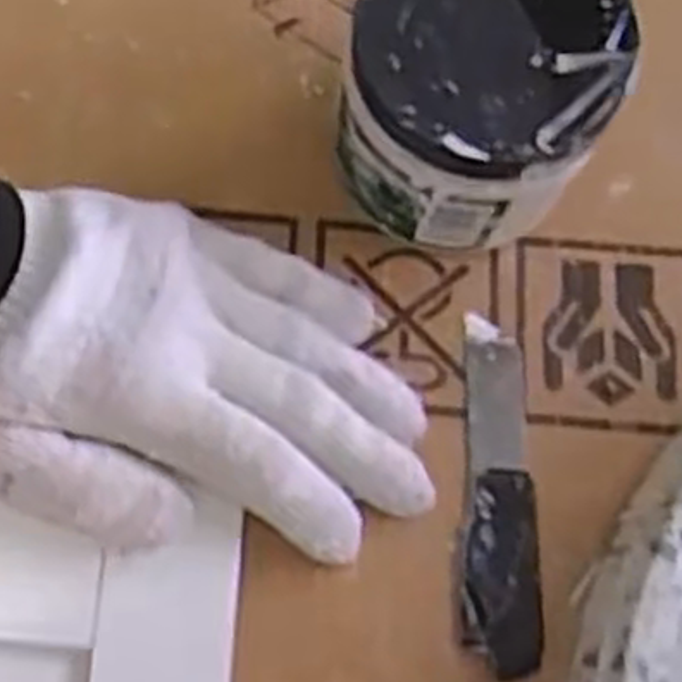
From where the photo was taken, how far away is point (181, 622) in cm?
36.9

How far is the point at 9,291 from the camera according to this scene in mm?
353

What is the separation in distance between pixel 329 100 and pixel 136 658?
0.194m

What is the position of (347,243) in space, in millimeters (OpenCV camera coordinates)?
(2, -33, 415)

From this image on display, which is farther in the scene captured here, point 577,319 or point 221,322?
point 577,319

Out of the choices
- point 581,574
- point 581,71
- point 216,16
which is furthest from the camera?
point 216,16

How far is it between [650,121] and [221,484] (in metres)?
0.196

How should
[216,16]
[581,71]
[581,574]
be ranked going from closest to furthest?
[581,71] < [581,574] < [216,16]

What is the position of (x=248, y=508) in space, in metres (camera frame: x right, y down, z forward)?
(-0.027, 0.050, 0.369)

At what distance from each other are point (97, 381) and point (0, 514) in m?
0.056

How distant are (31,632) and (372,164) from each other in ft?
0.564

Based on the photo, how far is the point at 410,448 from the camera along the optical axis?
1.278 ft

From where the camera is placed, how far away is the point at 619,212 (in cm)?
42.3

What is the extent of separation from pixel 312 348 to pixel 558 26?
0.392ft

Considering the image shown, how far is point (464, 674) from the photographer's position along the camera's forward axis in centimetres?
38.2

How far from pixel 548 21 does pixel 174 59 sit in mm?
137

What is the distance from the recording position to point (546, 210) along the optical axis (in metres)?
0.416

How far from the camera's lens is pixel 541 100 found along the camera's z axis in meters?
0.351

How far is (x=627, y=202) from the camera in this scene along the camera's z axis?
1.391 feet

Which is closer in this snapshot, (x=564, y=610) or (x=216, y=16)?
(x=564, y=610)

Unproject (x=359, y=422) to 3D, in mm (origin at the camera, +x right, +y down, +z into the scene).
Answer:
(5, 25, 377)

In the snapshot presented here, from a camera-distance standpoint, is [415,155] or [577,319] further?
[577,319]

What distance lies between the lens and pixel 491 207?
1.246ft
